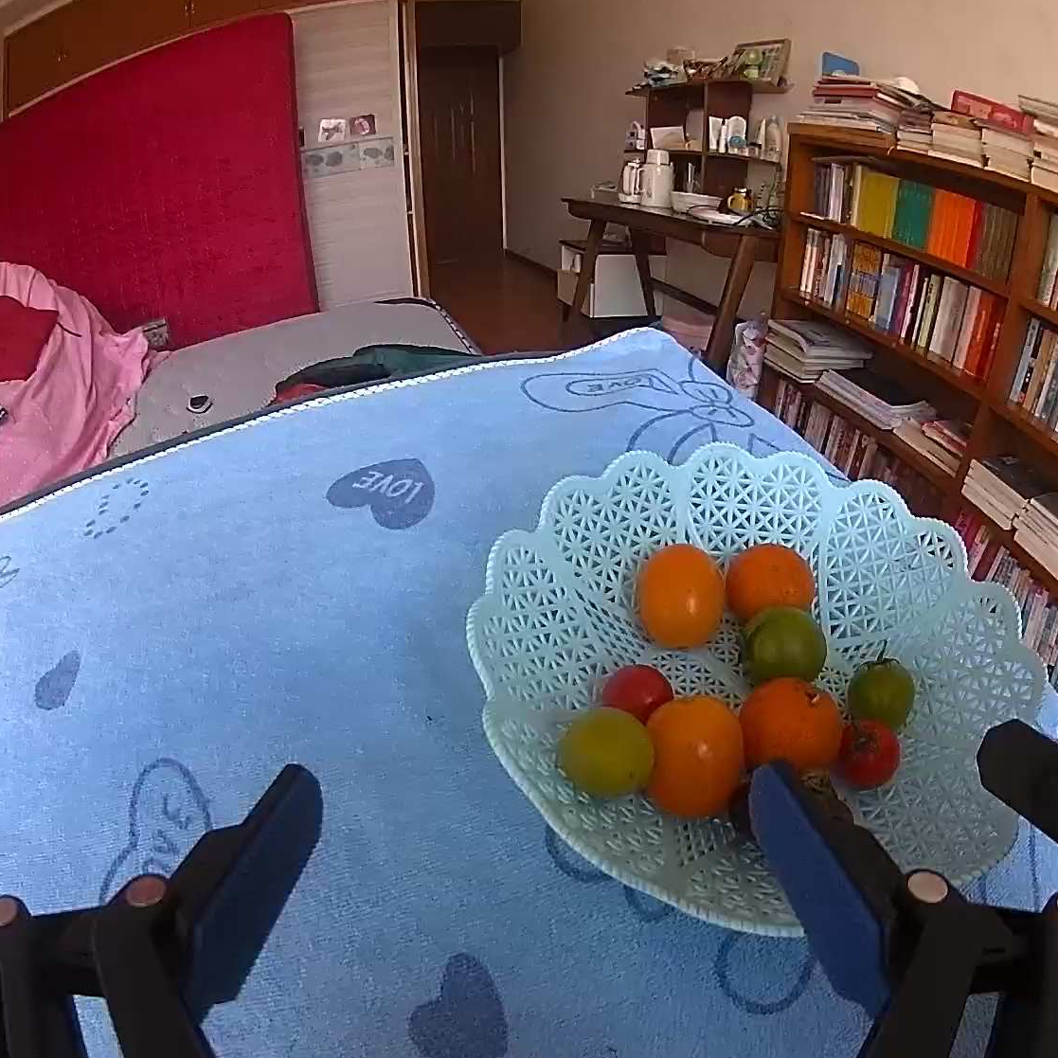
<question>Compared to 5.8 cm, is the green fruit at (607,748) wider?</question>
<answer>No</answer>
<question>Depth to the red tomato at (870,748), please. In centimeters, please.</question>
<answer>The camera is 17.7 cm from the red tomato at (870,748).</answer>
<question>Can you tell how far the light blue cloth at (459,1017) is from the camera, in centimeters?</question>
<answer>Looks like 14.6 cm.</answer>
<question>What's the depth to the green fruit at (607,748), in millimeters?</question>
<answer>Maybe 165 mm.</answer>
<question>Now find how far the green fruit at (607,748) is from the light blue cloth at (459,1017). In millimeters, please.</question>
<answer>They're about 98 mm apart.</answer>
